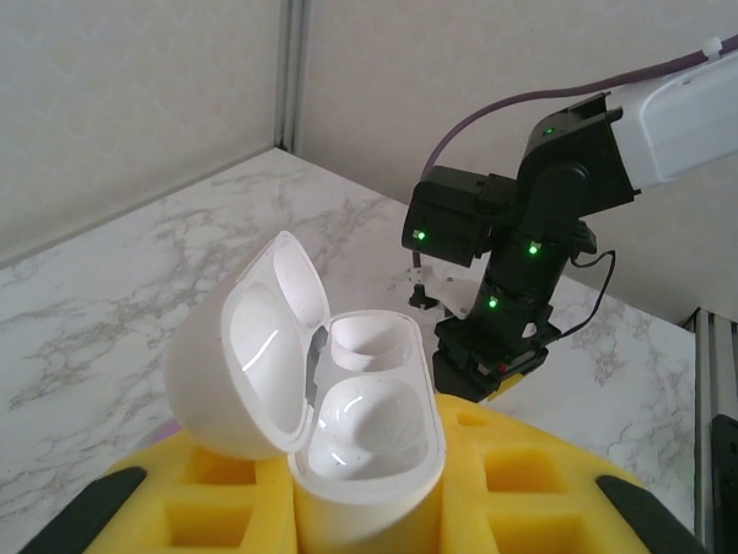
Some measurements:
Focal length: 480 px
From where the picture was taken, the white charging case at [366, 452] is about 69 mm away.
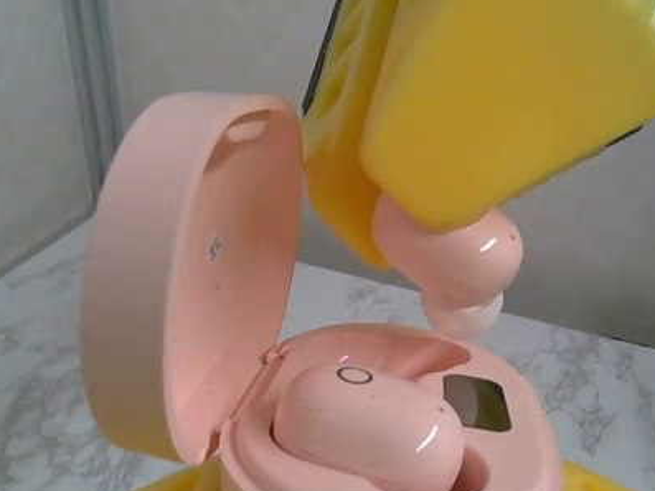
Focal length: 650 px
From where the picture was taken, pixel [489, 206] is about 77 mm away.
